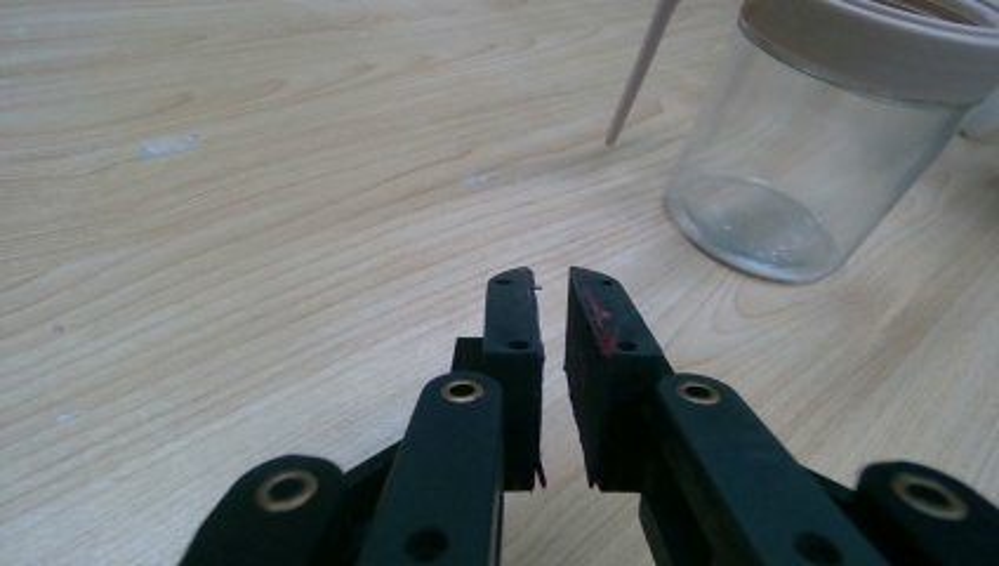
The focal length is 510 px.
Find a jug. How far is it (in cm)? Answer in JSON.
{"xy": [854, 79], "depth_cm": 14.4}
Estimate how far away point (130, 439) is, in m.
0.123
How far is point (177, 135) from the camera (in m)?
0.210
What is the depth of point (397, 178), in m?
0.211
